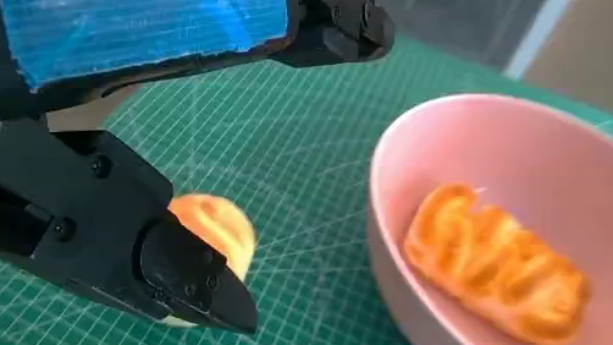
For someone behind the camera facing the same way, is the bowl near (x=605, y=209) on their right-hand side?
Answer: Yes
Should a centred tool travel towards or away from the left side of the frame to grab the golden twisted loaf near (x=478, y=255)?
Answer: Away from
